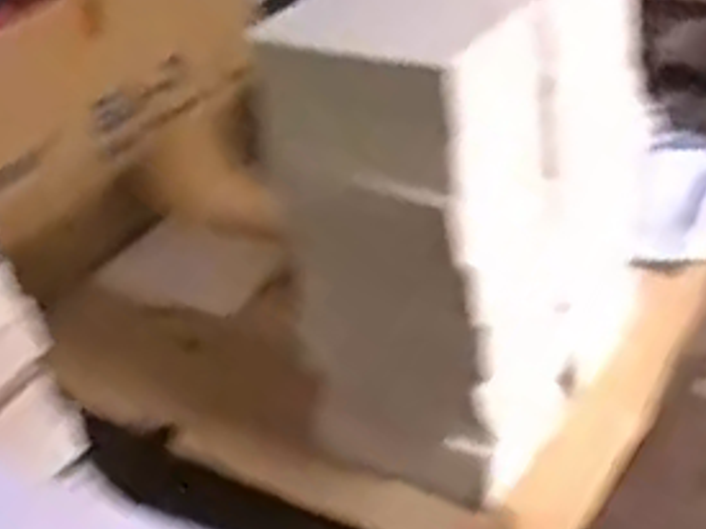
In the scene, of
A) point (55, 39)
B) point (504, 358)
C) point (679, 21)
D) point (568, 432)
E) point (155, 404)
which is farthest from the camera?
point (679, 21)

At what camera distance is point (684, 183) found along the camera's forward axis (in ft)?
6.252

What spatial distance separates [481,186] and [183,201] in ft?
2.531

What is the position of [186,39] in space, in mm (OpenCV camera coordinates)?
(-239, -321, 2046)

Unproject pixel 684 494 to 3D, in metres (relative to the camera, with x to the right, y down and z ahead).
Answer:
(0.417, 0.289, 1.809)

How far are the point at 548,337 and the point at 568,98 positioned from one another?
10.42 inches

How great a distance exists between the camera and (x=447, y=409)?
1453 mm

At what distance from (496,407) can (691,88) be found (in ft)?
3.658

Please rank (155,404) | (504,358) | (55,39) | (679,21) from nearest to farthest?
1. (504,358)
2. (55,39)
3. (155,404)
4. (679,21)

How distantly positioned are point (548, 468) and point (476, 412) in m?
0.182

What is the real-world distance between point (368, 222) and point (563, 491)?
425 millimetres

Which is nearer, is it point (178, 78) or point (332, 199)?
point (332, 199)

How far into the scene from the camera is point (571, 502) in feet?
5.105

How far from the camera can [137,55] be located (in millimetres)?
1962

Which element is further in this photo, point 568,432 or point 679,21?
point 679,21

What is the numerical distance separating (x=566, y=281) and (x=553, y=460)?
20.1cm

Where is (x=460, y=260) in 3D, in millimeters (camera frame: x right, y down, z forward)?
(99, -4, 1322)

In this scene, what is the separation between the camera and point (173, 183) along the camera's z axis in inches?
78.81

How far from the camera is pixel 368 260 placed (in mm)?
1362

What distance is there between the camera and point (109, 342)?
1.985 m

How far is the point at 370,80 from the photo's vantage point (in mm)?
1229

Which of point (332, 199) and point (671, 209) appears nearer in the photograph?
point (332, 199)

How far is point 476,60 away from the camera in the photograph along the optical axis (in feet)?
4.097
